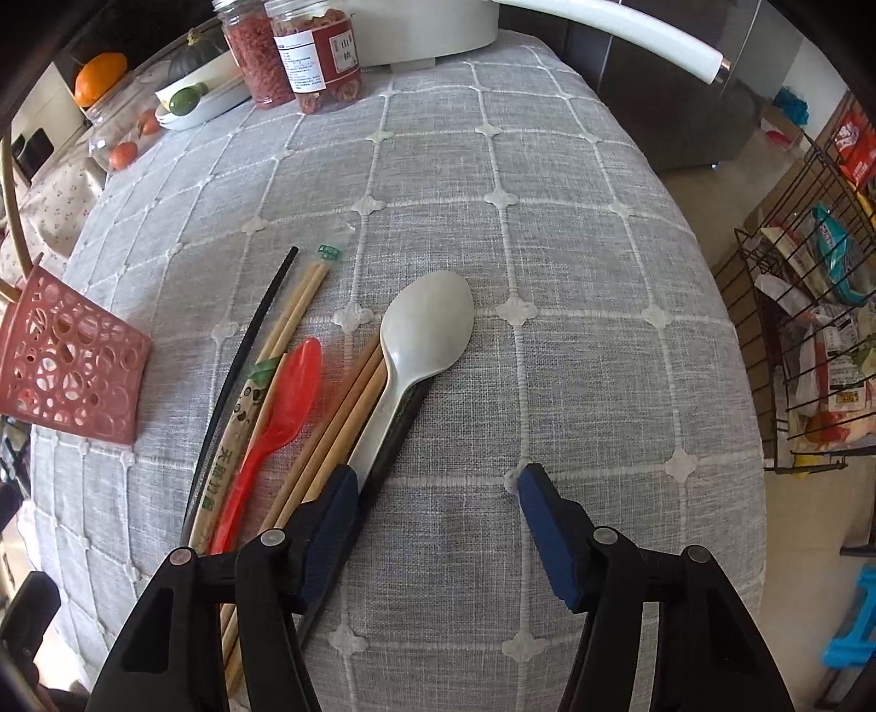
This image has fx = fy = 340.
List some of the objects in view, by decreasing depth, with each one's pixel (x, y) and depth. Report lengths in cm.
- white plastic spoon: [428, 325], 13.4 cm
- wooden chopstick: [332, 443], 12.6 cm
- wooden chopstick: [236, 432], 12.6 cm
- red plastic spoon: [298, 384], 12.2 cm
- black chopstick: [199, 479], 12.1 cm

